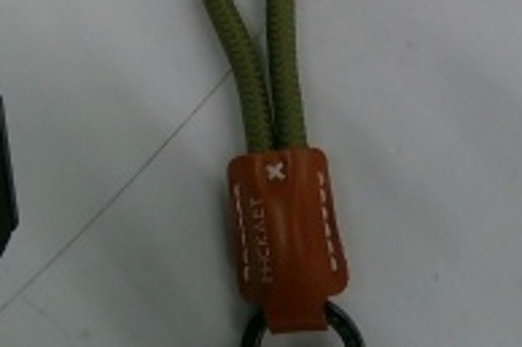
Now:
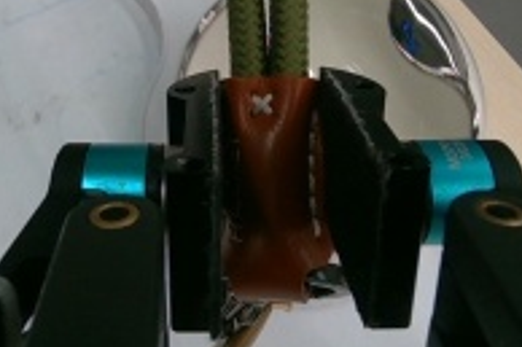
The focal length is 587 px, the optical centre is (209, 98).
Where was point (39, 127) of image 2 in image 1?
out of view
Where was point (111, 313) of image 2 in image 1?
on the gripper
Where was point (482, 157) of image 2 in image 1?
on the gripper
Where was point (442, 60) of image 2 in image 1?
out of view
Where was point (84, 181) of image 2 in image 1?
on the gripper
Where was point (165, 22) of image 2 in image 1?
out of view
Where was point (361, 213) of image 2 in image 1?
on the gripper
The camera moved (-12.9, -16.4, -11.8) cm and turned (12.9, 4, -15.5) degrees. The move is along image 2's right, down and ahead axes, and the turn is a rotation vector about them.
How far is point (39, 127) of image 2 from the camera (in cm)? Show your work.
Match in image 1: out of view, so can't triangulate
Depth by eye: about 31.2 cm
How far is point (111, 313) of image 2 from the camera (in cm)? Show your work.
Match in image 1: it moves with the camera, so can't triangulate
Depth by eye: about 5.2 cm
